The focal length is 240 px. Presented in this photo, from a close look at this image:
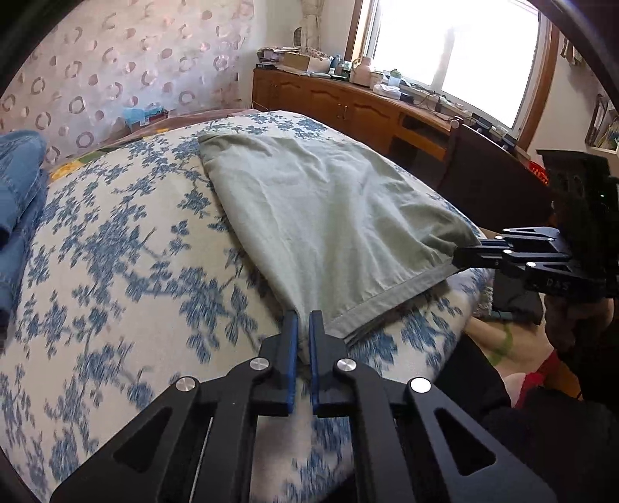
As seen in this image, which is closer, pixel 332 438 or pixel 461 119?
pixel 332 438

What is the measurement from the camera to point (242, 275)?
6.13 inches

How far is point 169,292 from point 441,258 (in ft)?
0.699

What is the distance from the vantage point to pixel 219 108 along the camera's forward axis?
5.399 feet

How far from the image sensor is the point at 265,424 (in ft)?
0.323

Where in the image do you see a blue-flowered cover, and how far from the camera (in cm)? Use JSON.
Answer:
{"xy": [116, 271], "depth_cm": 13.8}

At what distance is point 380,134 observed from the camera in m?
1.172

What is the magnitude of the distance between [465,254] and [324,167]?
0.565 ft

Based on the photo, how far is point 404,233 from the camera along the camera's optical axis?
0.196 metres

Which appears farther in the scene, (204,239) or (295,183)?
(295,183)

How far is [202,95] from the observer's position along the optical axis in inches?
57.98

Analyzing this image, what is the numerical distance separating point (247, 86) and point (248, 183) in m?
2.127

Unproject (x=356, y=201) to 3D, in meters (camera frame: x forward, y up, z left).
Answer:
(0.215, 0.054, -0.050)

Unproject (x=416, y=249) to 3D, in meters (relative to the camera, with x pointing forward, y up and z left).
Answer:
(0.187, 0.009, -0.096)

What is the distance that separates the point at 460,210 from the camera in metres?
0.704

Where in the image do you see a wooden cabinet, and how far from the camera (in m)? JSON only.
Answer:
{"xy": [348, 108], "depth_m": 1.235}

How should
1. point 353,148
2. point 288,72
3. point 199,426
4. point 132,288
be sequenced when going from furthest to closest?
point 288,72, point 353,148, point 132,288, point 199,426

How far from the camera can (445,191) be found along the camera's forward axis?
0.727m

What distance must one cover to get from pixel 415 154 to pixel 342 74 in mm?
828
